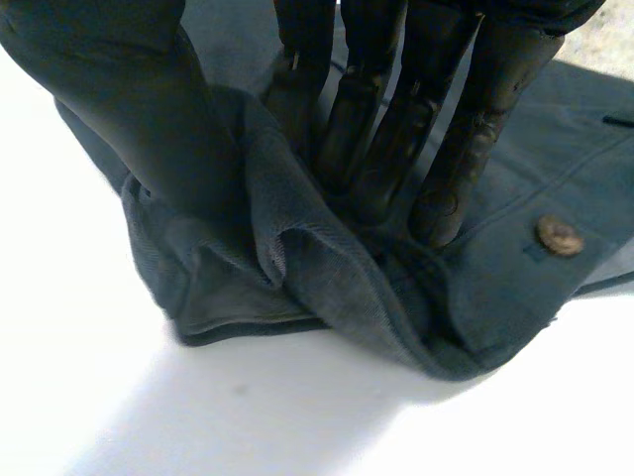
What's the z-distance of the surface at (x=595, y=22) from the camera?
A: 0.858 m B: 0.574 m C: 1.282 m
Answer: B
